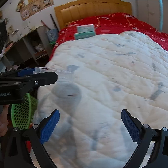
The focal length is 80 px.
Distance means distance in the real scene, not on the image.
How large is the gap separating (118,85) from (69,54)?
0.255m

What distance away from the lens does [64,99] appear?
18.8cm

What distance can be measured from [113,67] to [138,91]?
0.118 m

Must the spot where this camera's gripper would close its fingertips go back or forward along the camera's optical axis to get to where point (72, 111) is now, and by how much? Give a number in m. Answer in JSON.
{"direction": "forward", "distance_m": 0.037}

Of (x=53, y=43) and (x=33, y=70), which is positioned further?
(x=53, y=43)

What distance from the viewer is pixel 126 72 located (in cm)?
22.2

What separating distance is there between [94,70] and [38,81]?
18.8cm

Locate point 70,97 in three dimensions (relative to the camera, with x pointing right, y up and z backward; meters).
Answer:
(-0.033, -0.031, -0.189)

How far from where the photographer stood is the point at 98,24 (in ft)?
2.909

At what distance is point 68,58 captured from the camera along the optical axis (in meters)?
0.314

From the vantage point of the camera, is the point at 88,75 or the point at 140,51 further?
the point at 140,51

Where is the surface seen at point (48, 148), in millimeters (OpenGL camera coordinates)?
(-86, -147, -126)

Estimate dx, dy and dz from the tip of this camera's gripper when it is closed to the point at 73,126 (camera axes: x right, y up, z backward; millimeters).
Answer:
(-32, -41, -17)

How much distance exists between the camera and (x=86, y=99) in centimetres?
17.9

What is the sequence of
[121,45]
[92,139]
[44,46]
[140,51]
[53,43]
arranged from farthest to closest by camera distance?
[53,43] → [44,46] → [121,45] → [140,51] → [92,139]

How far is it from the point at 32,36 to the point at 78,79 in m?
1.795

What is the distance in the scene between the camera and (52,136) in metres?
0.142

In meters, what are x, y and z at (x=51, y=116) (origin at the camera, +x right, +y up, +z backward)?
(-0.042, -0.041, -0.090)

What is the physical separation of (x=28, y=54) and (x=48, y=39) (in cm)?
82.0

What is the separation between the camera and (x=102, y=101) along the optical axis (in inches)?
6.87

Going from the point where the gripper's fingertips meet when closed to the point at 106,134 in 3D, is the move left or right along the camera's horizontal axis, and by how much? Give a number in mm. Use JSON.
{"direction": "right", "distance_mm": 31}

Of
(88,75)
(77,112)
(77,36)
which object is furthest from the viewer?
(77,36)

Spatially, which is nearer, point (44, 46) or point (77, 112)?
point (77, 112)

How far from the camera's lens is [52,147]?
5.03 inches

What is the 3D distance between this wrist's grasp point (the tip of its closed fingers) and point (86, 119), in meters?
0.034

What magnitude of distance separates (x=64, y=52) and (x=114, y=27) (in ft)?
2.305

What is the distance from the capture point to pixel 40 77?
0.096 metres
